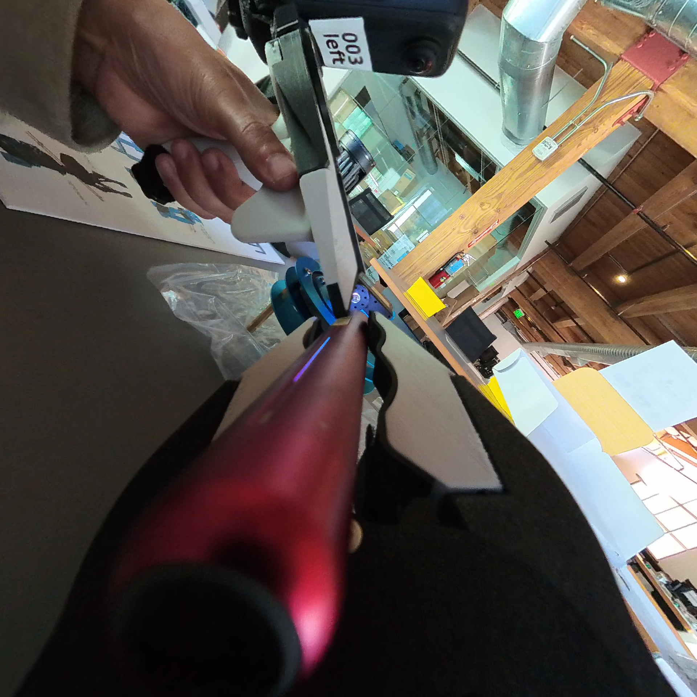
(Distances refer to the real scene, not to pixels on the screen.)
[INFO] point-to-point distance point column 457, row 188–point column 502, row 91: 151 centimetres.
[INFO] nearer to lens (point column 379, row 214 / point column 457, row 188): Point column 379, row 214.
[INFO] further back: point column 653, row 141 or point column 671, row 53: Point column 653, row 141.
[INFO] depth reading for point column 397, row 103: 436 centimetres.
